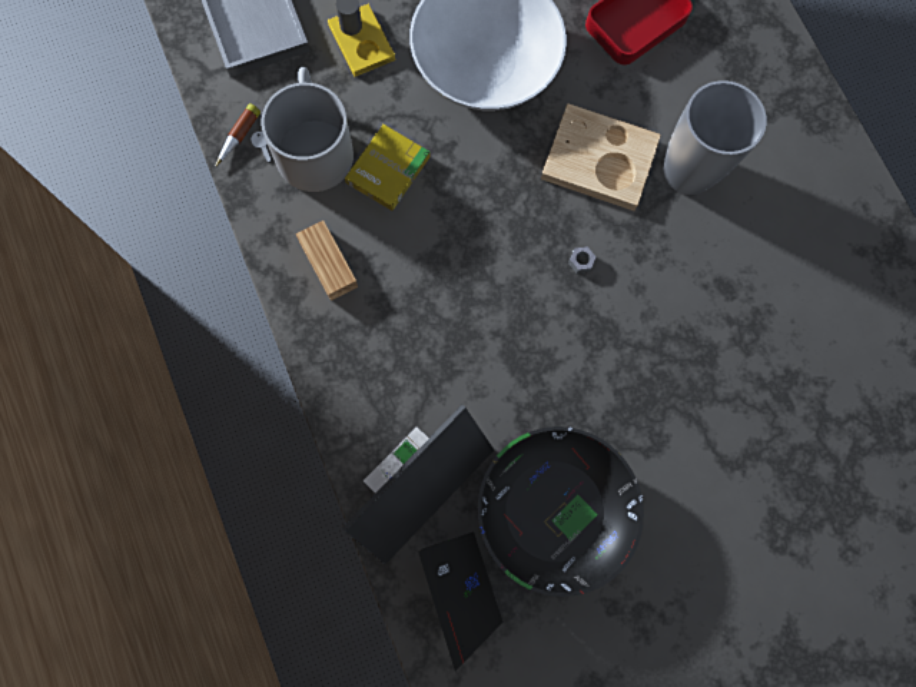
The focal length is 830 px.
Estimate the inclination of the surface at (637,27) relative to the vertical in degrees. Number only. 90
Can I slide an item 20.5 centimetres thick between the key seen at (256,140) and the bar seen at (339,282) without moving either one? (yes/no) No.
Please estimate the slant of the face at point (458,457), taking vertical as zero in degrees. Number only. 30
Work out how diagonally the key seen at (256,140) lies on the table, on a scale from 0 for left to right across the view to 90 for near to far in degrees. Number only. 49
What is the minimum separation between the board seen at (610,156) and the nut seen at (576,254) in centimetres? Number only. 6.7
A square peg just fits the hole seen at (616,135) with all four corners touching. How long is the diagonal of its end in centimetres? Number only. 2.7
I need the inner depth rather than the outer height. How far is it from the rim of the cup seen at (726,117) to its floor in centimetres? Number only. 12.1
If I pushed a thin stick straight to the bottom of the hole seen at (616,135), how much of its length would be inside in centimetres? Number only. 1.0
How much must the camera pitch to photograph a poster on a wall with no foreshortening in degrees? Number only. 77
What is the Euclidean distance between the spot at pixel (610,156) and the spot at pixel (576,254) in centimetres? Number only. 13.3
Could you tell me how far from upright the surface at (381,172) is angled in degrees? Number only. 90
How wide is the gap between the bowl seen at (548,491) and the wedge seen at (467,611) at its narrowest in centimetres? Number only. 1.4
